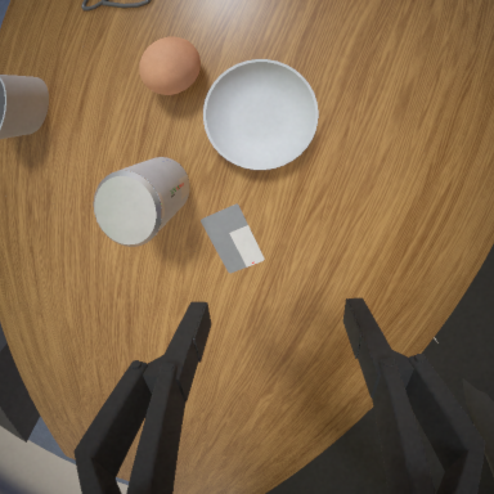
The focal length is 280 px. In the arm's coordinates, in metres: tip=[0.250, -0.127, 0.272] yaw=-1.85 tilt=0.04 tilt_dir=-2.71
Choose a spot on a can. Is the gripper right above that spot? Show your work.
Can: pixel (140, 200)
Where the gripper would land: (269, 208)
Gap right in the image ≈ -0.114 m
Gap up in the image ≈ 0.048 m
Image right, in the arm's axes = (cos(yaw), sin(yaw)) = (cos(-1.85), sin(-1.85)) = (-0.276, -0.961)
Image up, in the arm's axes = (-sin(yaw), cos(yaw)) = (0.961, -0.276)
Move = gap right · image right + gap up · image up = -0.114 · (-0.276, -0.961) + 0.048 · (0.961, -0.276) = (0.078, 0.096) m
New position = tip + move = (0.250, -0.127) + (0.078, 0.096) = (0.328, -0.031) m
Length of the move = √(0.078² + 0.096²) = 0.124 m
Lined up (within 0.02 m)? 0.124 ≥ 0.02, so no
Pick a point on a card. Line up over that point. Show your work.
Card: pixel (233, 238)
Where the gripper would land: (269, 208)
Gap right in the image ≈ -0.048 m
Gap up in the image ≈ -0.038 m
Image right, in the arm's axes = (cos(yaw), sin(yaw)) = (cos(-1.85), sin(-1.85)) = (-0.276, -0.961)
Image up, in the arm's axes = (-sin(yaw), cos(yaw)) = (0.961, -0.276)
Move = gap right · image right + gap up · image up = -0.048 · (-0.276, -0.961) + (-0.038) · (0.961, -0.276) = (-0.023, 0.057) m
New position = tip + move = (0.250, -0.127) + (-0.023, 0.057) = (0.227, -0.070) m
Length of the move = √((-0.023)² + 0.057²) = 0.061 m
Lined up before moving (within 0.02 m)? 0.061 ≥ 0.02, so no
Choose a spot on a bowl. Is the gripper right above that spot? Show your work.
Bowl: pixel (260, 115)
Where the gripper would land: (269, 208)
Gap right in the image ≈ -0.007 m
Gap up in the image ≈ 0.116 m
Image right, in the arm's axes = (cos(yaw), sin(yaw)) = (cos(-1.85), sin(-1.85)) = (-0.276, -0.961)
Image up, in the arm's axes = (-sin(yaw), cos(yaw)) = (0.961, -0.276)
Move = gap right · image right + gap up · image up = -0.007 · (-0.276, -0.961) + 0.116 · (0.961, -0.276) = (0.113, -0.025) m
New position = tip + move = (0.250, -0.127) + (0.113, -0.025) = (0.363, -0.152) m
Length of the move = √(0.113² + (-0.025)²) = 0.116 m
Lined up (within 0.02 m)? 0.116 ≥ 0.02, so no
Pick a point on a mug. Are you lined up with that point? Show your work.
Mug: pixel (18, 109)
Where the gripper would land: (269, 208)
Gap right in the image ≈ -0.309 m
Gap up in the image ≈ 0.178 m
Image right, in the arm's axes = (cos(yaw), sin(yaw)) = (cos(-1.85), sin(-1.85)) = (-0.276, -0.961)
Image up, in the arm's axes = (-sin(yaw), cos(yaw)) = (0.961, -0.276)
Move = gap right · image right + gap up · image up = -0.309 · (-0.276, -0.961) + 0.178 · (0.961, -0.276) = (0.256, 0.248) m
New position = tip + move = (0.250, -0.127) + (0.256, 0.248) = (0.506, 0.121) m
Length of the move = √(0.256² + 0.248²) = 0.356 m
Lined up (within 0.02 m)? 0.356 ≥ 0.02, so no
